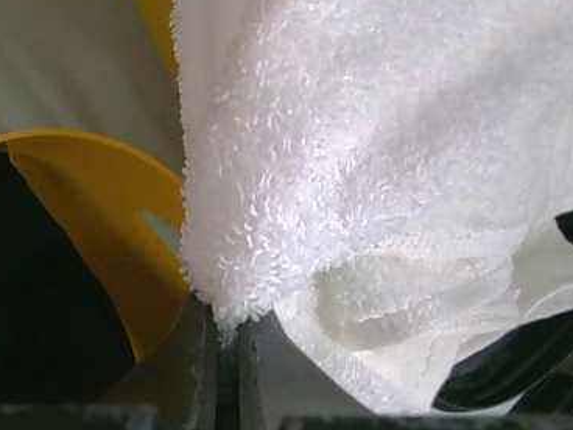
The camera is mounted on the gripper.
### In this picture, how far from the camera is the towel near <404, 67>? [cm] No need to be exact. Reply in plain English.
The towel near <404, 67> sits 17 cm from the camera.

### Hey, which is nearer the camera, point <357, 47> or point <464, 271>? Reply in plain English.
Point <357, 47> and point <464, 271> differ in depth, and the closer of them is point <357, 47>.

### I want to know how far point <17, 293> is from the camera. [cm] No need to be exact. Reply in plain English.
In camera coordinates, point <17, 293> has a depth of 25 cm.

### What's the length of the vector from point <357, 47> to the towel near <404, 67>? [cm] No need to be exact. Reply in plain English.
From point <357, 47> to the towel near <404, 67> it is 2 cm.

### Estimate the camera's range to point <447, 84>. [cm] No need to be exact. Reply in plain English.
The z-distance from the camera to point <447, 84> is 19 cm.

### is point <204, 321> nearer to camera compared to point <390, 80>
Yes.

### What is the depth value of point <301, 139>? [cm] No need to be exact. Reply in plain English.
The distance from the camera to point <301, 139> is 14 cm.

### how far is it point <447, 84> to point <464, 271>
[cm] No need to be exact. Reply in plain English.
Going straight from point <447, 84> to point <464, 271> covers 6 cm.

